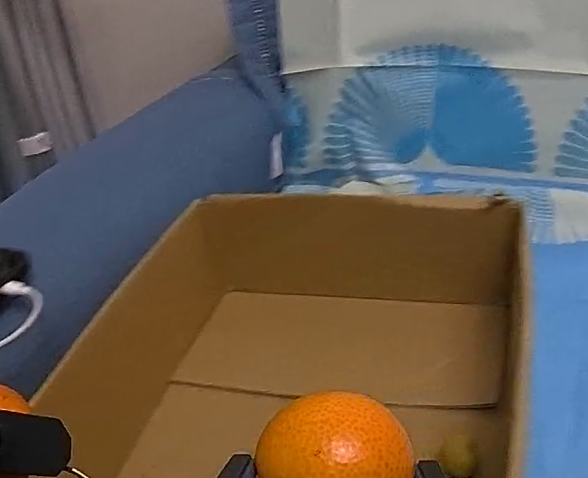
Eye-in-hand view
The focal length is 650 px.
Operator: Looking at this photo, is the point at (116, 25) farther from the camera than the point at (249, 120)? (yes/no)
Robot: Yes.
Operator: Measure how far the point at (438, 216) and the point at (116, 25) are from each other. Report lengths in centimetres. Reply in plain English.
Robot: About 84.6 cm.
Operator: Tell me how far into the scene the point at (358, 418) sits, measured from the camera. Report lengths in centimetres. Reply in plain English.
Robot: Its depth is about 13.0 cm.
Operator: How far from the camera would you say the point at (383, 166) is, in centimetres? Reply in plain English.
Robot: Somewhere near 82.1 cm.
Operator: Looking at this photo, is the point at (438, 216) or the point at (110, 162) farther from where the picture was taken? Reply in plain English.
Robot: The point at (110, 162) is the more distant one.
Operator: If you stretched a string from the point at (383, 166) straight to the point at (358, 418), how long would it be, in centimetres? Reply in plain English.
Robot: Best guess: 71.0 cm.
